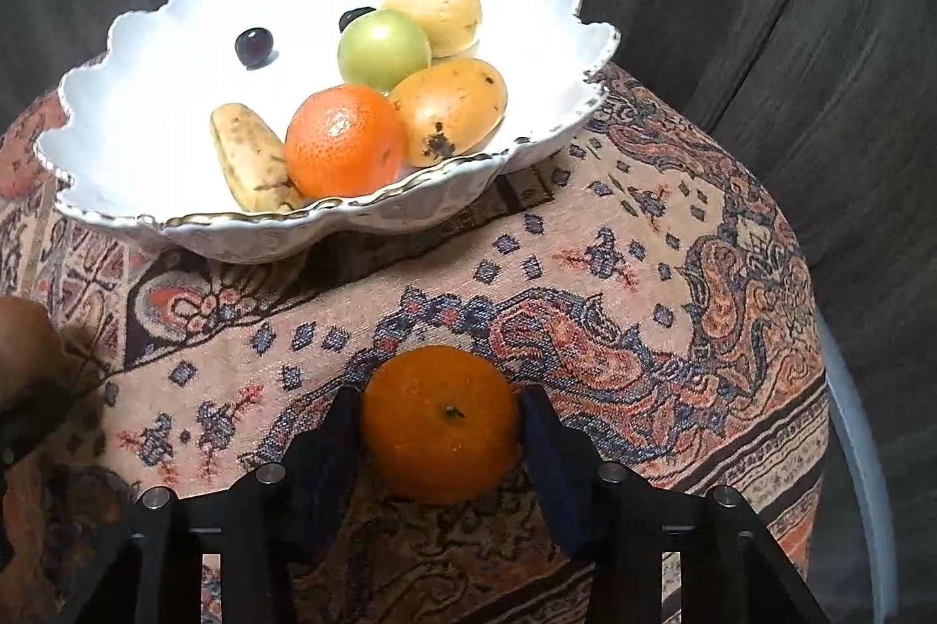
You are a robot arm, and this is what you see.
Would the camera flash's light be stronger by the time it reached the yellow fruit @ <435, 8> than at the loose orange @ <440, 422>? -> no
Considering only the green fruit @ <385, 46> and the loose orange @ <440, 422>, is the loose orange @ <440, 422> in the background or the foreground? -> the foreground
